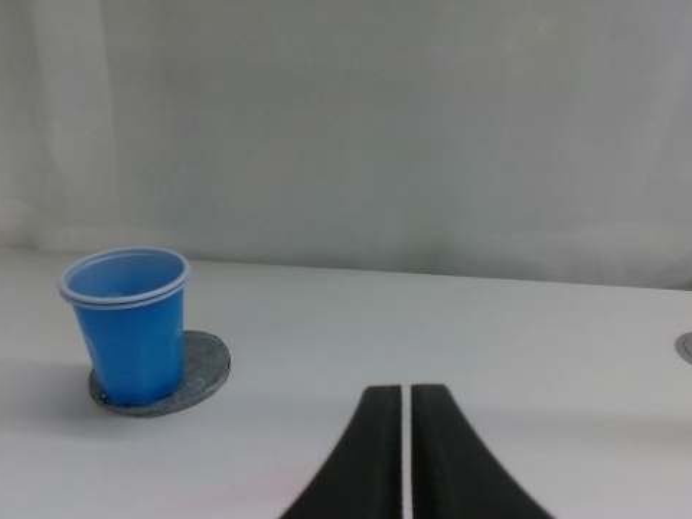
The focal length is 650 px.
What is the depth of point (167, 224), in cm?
60.7
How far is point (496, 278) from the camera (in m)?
0.64
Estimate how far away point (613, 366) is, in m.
0.48
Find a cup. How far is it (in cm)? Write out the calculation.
Location: (123, 283)
Edge pixels: (124, 248), (124, 404)
Apparent size = 404 − 248 = 156 px
Physical size ≈ 9.7 cm
Distance = focal length × physical size / apparent size = 650 × 9.7 / 156 = 40.4 cm
